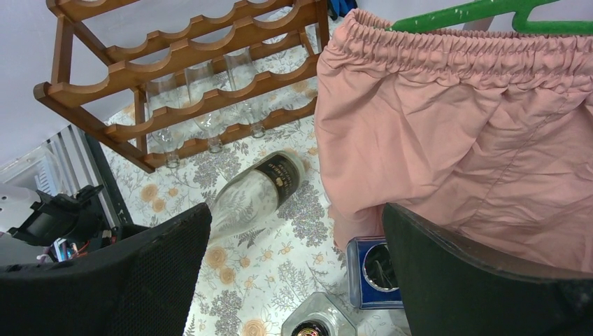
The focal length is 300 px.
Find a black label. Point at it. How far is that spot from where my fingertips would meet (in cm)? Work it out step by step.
Where the fingertips would meet: at (297, 208), depth ≈ 14.9 cm
Black label: at (278, 168), depth ≈ 54.5 cm
Ahead = object depth − fingertip depth = 54.5 − 14.9 = 39.6 cm
Right of the fingertips ≈ -3.6 cm
Down from the fingertips ≈ -2.4 cm
Distance = √(ahead² + right² + down²) = √(39.6² + (-3.6)² + (-2.4)²) = 39.8 cm
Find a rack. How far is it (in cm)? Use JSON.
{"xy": [62, 96], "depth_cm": 43.6}
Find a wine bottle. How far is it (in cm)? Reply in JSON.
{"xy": [262, 187], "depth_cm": 53.8}
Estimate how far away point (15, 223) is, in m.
0.477
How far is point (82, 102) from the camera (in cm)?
45.8
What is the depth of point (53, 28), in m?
0.599
